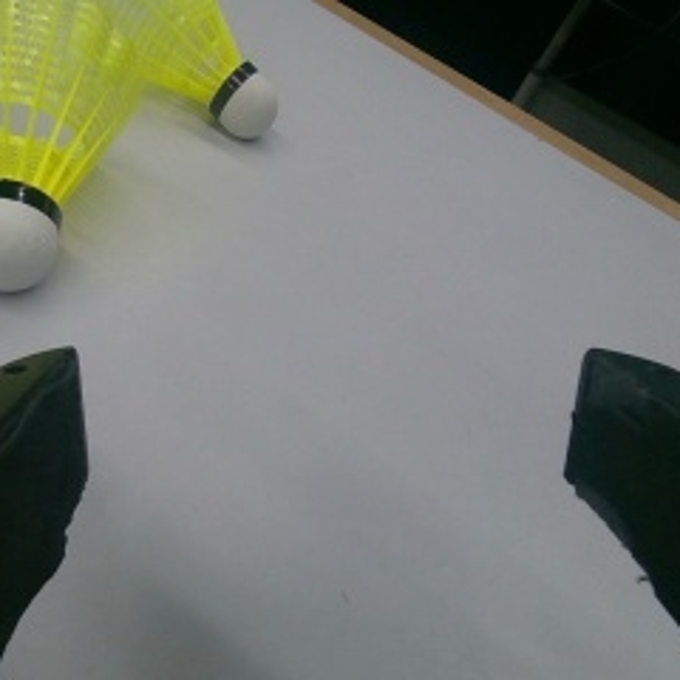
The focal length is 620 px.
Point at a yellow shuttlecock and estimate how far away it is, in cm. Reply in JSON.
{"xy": [199, 69], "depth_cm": 25.1}
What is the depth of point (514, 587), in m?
0.159
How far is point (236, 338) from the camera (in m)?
0.187
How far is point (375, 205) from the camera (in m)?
0.267
